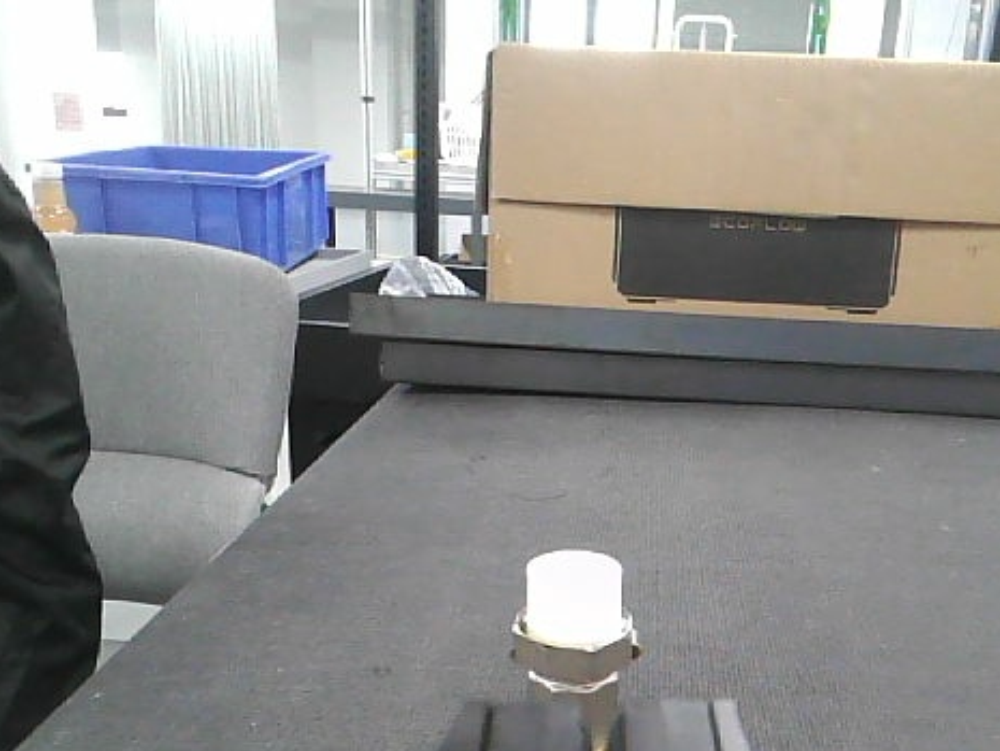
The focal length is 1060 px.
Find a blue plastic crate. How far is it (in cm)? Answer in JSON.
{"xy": [207, 199], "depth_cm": 130.4}
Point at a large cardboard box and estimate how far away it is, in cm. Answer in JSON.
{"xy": [766, 181], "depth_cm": 85.6}
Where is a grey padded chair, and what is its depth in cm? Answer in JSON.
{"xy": [164, 412], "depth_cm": 107.7}
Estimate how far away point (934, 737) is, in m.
0.44
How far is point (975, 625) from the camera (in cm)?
54.4
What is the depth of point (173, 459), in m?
1.10
